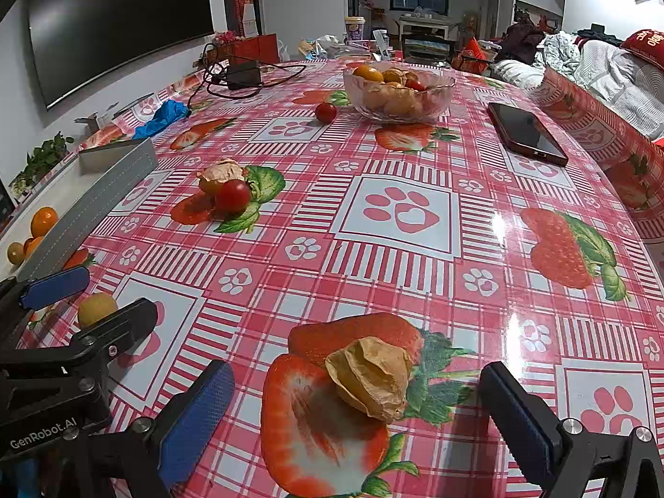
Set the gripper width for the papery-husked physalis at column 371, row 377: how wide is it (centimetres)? 2.9 cm
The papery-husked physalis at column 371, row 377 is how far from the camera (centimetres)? 9.1 cm
